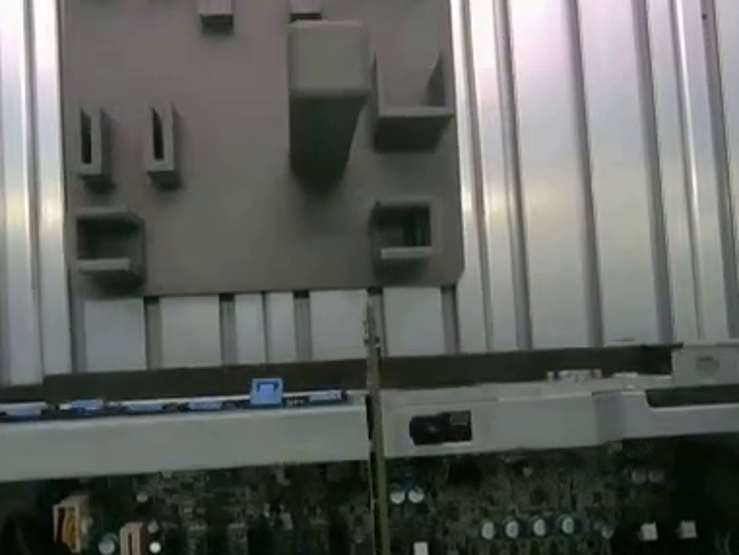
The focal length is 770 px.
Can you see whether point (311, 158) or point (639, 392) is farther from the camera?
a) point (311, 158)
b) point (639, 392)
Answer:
a
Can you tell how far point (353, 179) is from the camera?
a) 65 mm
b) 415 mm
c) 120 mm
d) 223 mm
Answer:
b
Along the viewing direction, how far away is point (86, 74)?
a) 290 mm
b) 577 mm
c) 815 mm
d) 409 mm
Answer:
d
